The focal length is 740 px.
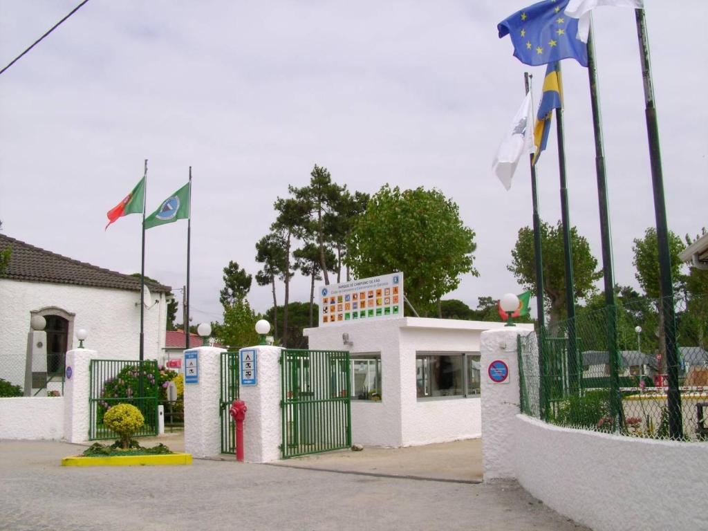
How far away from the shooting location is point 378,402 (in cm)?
1588

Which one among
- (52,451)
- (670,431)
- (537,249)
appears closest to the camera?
(670,431)

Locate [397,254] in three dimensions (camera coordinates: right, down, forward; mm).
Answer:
(1768, -432, 29828)

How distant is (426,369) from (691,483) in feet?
36.4

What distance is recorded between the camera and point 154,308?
27.3m

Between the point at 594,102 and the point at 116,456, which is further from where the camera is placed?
the point at 116,456

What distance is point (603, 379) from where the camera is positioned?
684 centimetres

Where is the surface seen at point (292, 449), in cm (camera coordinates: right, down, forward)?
(-114, 342, 1374)

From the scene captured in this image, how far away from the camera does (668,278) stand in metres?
6.42

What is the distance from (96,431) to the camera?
18.2 m

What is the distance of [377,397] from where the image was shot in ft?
52.5

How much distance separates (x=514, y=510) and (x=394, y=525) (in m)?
1.36

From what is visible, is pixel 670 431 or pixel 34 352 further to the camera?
pixel 34 352

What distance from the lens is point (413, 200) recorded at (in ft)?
98.9

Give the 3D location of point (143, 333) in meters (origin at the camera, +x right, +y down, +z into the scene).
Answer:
(-7.11, 2.30, 25.00)

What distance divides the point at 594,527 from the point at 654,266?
104 ft

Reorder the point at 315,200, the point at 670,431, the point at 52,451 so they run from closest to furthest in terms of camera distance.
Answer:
the point at 670,431
the point at 52,451
the point at 315,200

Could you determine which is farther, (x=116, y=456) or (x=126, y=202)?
(x=126, y=202)

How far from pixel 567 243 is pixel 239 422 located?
253 inches

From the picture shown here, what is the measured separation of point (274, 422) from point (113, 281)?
15.5 m

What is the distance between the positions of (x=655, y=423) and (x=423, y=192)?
24601mm

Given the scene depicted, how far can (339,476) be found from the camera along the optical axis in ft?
36.7

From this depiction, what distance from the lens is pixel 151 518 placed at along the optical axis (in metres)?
7.93
